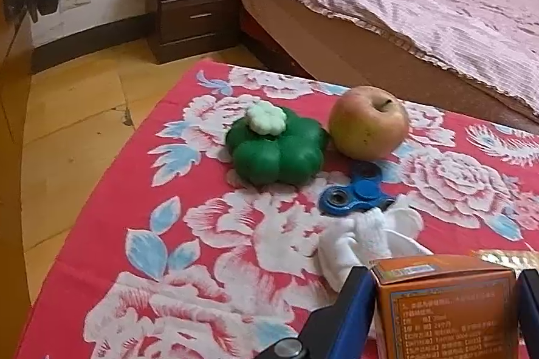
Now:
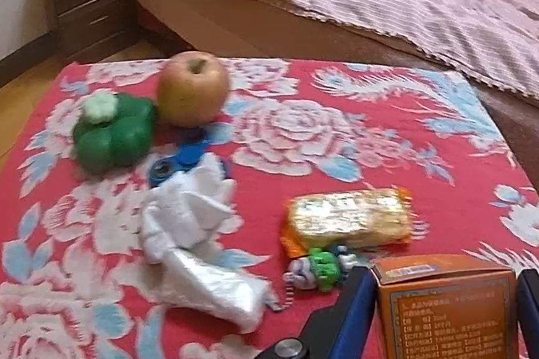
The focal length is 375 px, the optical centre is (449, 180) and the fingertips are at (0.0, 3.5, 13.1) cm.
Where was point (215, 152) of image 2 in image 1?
[388, 190]
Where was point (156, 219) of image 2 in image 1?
[354, 251]
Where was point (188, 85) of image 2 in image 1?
[374, 122]
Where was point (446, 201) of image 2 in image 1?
out of view
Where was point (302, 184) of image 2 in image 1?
[473, 237]
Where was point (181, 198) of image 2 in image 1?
[383, 235]
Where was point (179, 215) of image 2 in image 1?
[379, 251]
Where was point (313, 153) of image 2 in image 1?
[479, 208]
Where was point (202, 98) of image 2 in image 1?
[386, 137]
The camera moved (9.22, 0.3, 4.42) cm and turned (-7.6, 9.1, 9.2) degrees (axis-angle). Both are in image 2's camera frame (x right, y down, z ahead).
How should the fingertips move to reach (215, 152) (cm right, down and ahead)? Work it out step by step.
Same point in image 1: (388, 190)
Lens distortion: too large to triangulate
Depth ≈ 27.5 cm
Right of the camera ≈ -20.1 cm
Down from the camera ≈ -2.5 cm
Offset = (right, down, depth) - fingertips = (-20.1, -2.5, 27.5) - (0.0, 3.5, 13.1) = (-20.1, -6.0, 14.4) cm
Would closing now pinch that exact spot? no
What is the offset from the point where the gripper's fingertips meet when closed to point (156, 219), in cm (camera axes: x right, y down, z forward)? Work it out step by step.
Same point in image 1: (354, 251)
Lens distortion: too large to triangulate
Depth ≈ 18.1 cm
Right of the camera ≈ -18.4 cm
Down from the camera ≈ 2.4 cm
Offset = (right, down, depth) - fingertips = (-18.4, 2.4, 18.1) - (0.0, 3.5, 13.1) = (-18.4, -1.1, 5.0) cm
Would closing now pinch that exact spot? no
